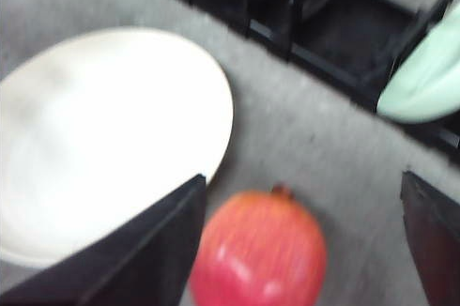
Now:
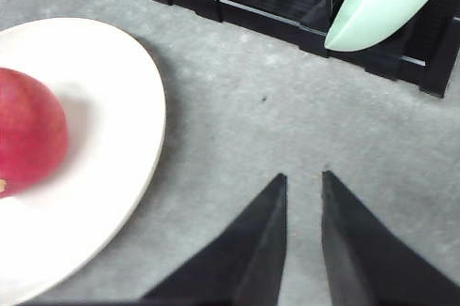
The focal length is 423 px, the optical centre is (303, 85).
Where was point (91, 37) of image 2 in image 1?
[178, 53]
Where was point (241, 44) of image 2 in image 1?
[301, 87]
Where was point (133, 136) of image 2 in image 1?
[197, 145]
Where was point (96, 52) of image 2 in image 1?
[178, 67]
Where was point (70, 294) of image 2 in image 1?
hidden
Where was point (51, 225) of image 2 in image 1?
[112, 205]
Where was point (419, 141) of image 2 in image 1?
hidden
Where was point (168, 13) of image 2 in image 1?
[243, 47]
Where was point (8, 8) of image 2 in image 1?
[108, 12]
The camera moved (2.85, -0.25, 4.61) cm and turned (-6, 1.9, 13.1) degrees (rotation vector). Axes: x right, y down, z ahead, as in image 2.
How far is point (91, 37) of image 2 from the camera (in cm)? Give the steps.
Same point in image 1: (178, 53)
Lens distortion: small
Corrected for the turn = (178, 53) rotated by (6, -1.9, -13.1) degrees = (152, 39)
Shift in x = 152 - 91 = 61 px
Pixels from centre = 152 - 303 = -151 px
Depth = (focal length × move right - pixels from centre × move ahead) / shift = (423 × 2.85 - (-151) × 4.61) / 61 = (1205.55 - (-696.11)) / 61 = 1901.66 / 61 = 31.2 cm
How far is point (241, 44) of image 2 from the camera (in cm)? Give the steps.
Same point in image 1: (301, 87)
Lens distortion: small
Corrected for the turn = (301, 87) rotated by (6, -1.9, -13.1) degrees = (282, 45)
Shift in x = 282 - 241 = 41 px
Pixels from centre = 282 - 303 = -21 px
Depth = (focal length × move right - pixels from centre × move ahead) / shift = (423 × 2.85 - (-21) × 4.61) / 41 = (1205.55 - (-96.81)) / 41 = 1302.36 / 41 = 31.8 cm
